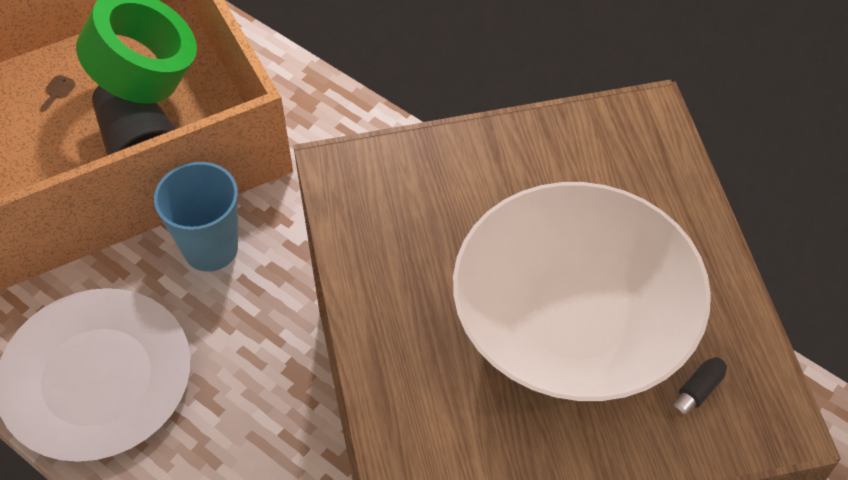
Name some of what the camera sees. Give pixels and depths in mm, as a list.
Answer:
- cup (200, 205): 1199 mm
- key (58, 90): 1323 mm

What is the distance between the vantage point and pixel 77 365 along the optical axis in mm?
1137

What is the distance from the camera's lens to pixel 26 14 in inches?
51.86

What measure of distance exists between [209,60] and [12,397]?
0.443 m

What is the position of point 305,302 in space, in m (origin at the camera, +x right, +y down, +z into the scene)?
(-0.116, 0.061, 1.178)

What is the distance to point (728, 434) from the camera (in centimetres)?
81.3

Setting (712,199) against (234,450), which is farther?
(234,450)

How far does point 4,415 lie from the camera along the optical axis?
43.18 inches

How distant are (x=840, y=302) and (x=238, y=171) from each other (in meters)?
1.247

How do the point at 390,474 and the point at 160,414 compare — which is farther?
the point at 160,414

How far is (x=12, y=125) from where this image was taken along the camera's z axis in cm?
130.0

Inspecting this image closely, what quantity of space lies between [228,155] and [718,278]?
52.8 cm

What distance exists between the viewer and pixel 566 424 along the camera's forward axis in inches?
32.20

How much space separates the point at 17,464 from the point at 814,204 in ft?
4.718

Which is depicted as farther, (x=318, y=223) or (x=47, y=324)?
(x=47, y=324)

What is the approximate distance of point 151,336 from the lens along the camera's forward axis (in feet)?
3.766

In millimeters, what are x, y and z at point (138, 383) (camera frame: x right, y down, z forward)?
(-266, 134, 1126)

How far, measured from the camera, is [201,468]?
1.083 meters
